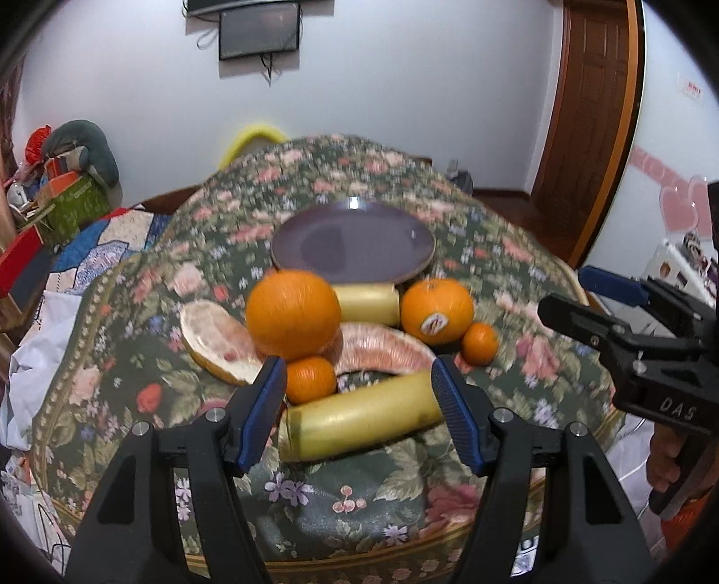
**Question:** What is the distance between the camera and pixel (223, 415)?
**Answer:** 7.1 centimeters

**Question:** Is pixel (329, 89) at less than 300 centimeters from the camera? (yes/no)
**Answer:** yes

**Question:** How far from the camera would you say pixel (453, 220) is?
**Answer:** 40.8 centimeters

